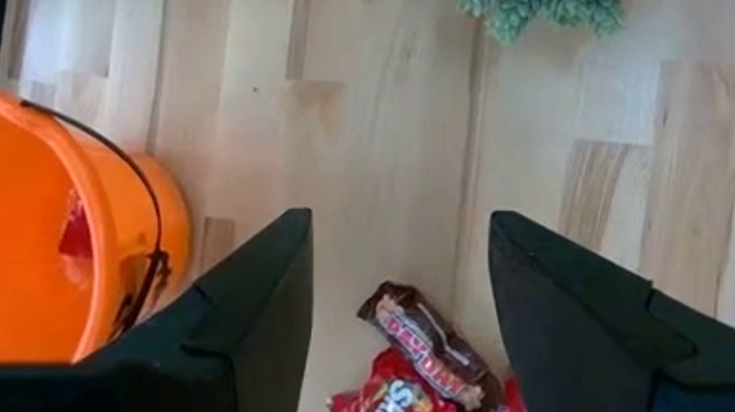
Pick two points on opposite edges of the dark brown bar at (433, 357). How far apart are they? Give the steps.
True size ≈ 3.2 cm
Edges: (418, 371), (459, 334)
Apparent size = √((459 − 418)² + (371 − 334)²) = 55 px
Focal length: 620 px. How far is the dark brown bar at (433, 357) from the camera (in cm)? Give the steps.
Depth = focal length × true size ÷ apparent size = 620 × 3.2 ÷ 55 = 36.1 cm
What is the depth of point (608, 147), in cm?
34.5
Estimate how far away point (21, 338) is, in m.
0.362
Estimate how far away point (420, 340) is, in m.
0.343
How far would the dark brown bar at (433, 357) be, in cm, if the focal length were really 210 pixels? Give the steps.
Depth = focal length × true size ÷ apparent size = 210 × 3.2 ÷ 55 = 12.2 cm
